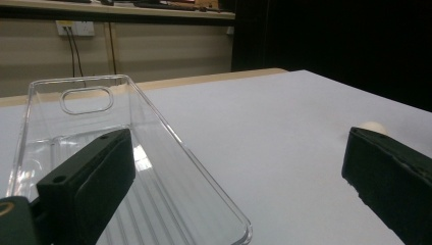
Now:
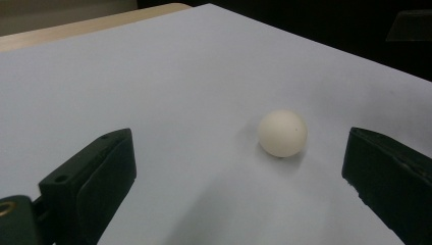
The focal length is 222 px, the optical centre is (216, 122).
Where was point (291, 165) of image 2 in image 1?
hidden
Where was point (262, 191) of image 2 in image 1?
hidden
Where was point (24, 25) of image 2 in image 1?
[149, 78]
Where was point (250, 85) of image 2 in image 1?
[342, 116]
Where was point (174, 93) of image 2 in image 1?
[294, 113]
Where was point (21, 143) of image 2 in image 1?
[226, 120]
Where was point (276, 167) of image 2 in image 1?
hidden
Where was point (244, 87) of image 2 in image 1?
[338, 116]
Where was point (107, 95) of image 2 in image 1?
[257, 109]
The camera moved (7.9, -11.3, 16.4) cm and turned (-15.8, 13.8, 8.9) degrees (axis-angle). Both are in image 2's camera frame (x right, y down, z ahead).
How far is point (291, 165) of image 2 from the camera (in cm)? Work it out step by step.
Same point in image 1: hidden, so can't triangulate
Estimated depth ≈ 19.0 cm
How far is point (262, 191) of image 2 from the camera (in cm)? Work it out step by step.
Same point in image 1: hidden, so can't triangulate
Estimated depth ≈ 16.9 cm
